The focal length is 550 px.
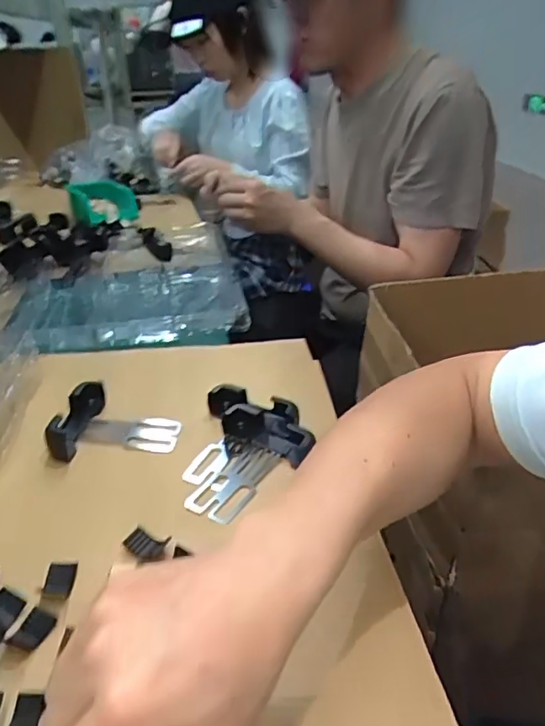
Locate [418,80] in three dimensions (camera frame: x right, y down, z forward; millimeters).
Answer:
(215, -416, 808)

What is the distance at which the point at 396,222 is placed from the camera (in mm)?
882

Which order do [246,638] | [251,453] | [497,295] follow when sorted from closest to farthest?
[246,638]
[251,453]
[497,295]

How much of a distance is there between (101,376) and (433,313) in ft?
1.659

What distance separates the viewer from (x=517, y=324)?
2.882 feet

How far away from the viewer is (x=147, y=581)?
0.254 metres

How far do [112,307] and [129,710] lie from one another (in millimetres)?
706

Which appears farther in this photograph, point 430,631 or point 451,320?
point 451,320

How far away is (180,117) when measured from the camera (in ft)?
4.819

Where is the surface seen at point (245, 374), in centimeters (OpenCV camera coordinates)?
(-3.2, 1.3, 64.8)

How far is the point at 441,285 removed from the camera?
837 mm

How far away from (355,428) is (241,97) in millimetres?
1286

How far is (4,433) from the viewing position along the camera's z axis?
54.1 centimetres

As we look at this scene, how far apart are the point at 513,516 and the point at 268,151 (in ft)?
3.469

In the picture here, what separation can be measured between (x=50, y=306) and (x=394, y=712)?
72.8 cm

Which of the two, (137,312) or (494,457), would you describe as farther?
(137,312)

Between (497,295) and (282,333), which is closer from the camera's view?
(497,295)

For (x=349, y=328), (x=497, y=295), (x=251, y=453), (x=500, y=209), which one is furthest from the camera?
(x=500, y=209)

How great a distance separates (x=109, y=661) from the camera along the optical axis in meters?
0.221

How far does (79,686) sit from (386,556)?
9.51 inches

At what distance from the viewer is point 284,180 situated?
4.561 feet

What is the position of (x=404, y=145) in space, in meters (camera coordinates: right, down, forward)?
(0.198, -0.327, 0.826)

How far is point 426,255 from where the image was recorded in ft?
2.827
